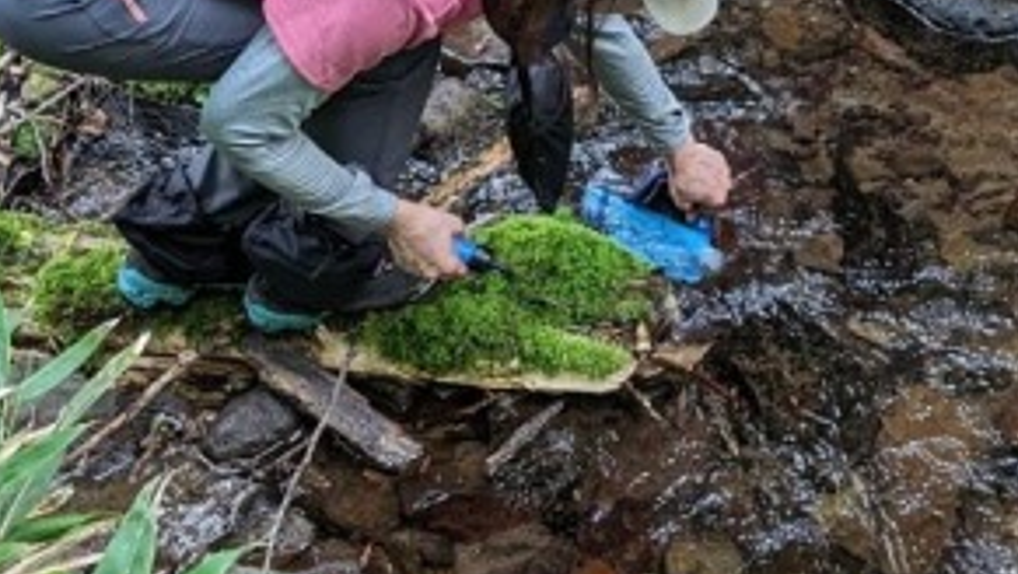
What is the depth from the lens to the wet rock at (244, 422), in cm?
412.9
